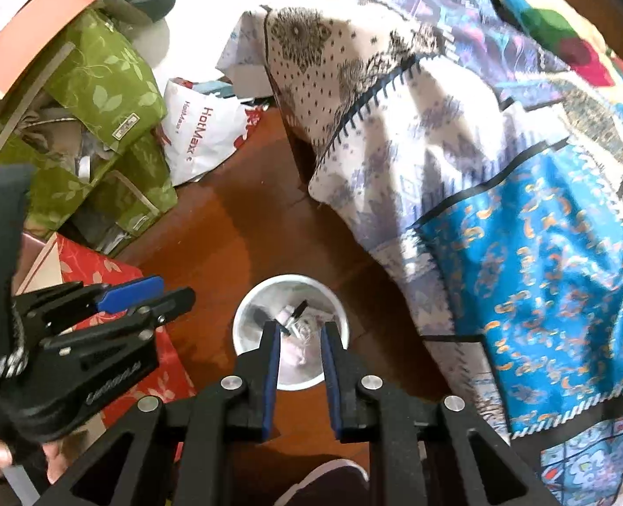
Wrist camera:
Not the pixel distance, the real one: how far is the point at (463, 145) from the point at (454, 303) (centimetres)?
Best guess: 13.2cm.
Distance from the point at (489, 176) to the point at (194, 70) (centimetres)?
Straight line: 95.4cm.
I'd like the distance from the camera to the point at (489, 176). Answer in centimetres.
That's 17.2cm.
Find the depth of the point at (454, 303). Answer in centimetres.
Estimated at 21.3cm.
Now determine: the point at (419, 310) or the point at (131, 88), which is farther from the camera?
The point at (131, 88) is further away.
